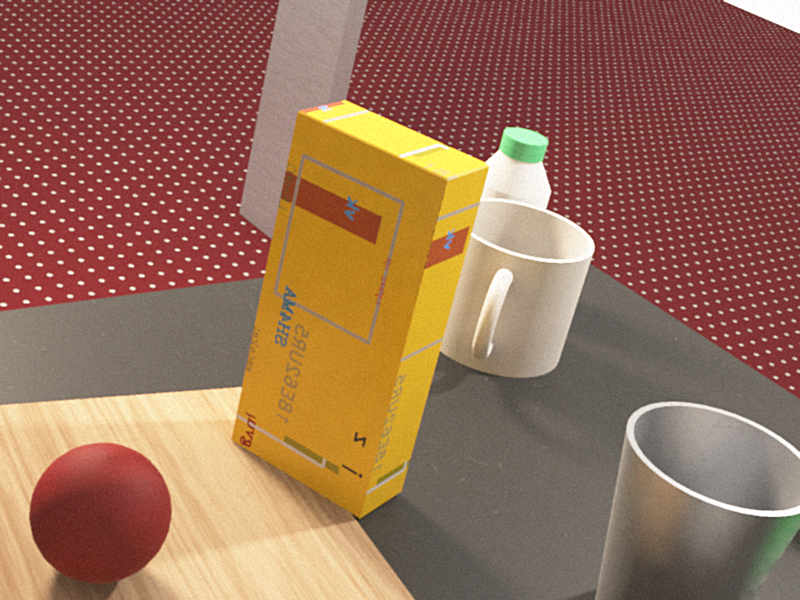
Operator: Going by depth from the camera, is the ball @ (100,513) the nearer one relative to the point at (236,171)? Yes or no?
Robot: yes
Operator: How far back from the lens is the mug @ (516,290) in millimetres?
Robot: 805 mm
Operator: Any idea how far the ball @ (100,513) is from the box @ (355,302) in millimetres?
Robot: 156 mm
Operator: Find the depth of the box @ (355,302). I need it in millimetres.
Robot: 628 mm
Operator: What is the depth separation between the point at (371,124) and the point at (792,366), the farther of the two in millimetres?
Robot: 1912 mm
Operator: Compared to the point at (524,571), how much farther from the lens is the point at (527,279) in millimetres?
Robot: 146 mm
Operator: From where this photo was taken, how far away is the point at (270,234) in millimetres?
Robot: 2511 mm
